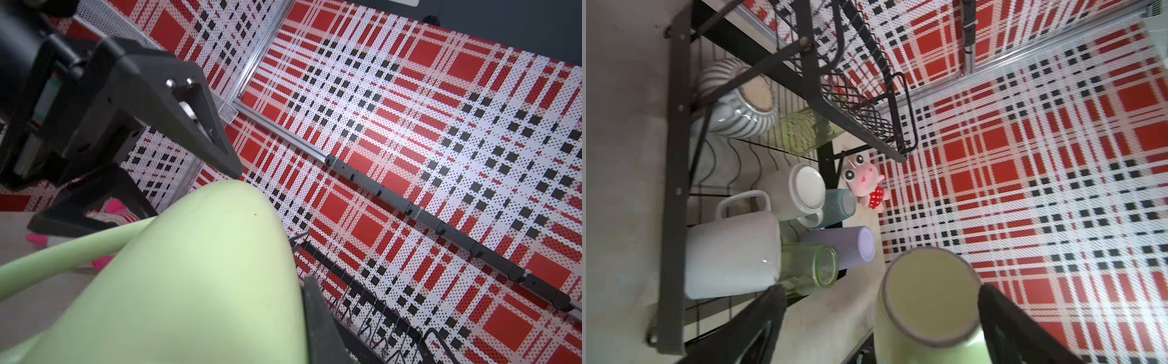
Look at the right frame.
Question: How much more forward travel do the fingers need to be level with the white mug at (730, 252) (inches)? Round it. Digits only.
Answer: 4

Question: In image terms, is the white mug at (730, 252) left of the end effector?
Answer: Yes

